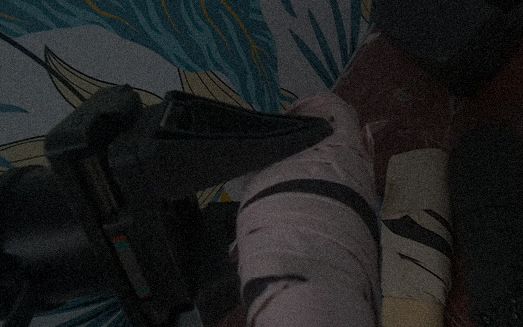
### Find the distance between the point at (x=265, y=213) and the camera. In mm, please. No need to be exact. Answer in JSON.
{"answer_mm": 114}

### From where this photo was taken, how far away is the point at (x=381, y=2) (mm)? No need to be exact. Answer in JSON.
{"answer_mm": 439}

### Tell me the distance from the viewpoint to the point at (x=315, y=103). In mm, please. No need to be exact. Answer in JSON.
{"answer_mm": 168}

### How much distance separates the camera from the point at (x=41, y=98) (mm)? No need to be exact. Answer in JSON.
{"answer_mm": 480}

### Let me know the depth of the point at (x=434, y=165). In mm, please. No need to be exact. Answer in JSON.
{"answer_mm": 302}

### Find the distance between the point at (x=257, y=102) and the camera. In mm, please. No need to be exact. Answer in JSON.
{"answer_mm": 593}

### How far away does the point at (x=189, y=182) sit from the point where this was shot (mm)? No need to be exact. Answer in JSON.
{"answer_mm": 130}

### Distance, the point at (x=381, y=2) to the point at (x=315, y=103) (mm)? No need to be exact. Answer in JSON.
{"answer_mm": 348}

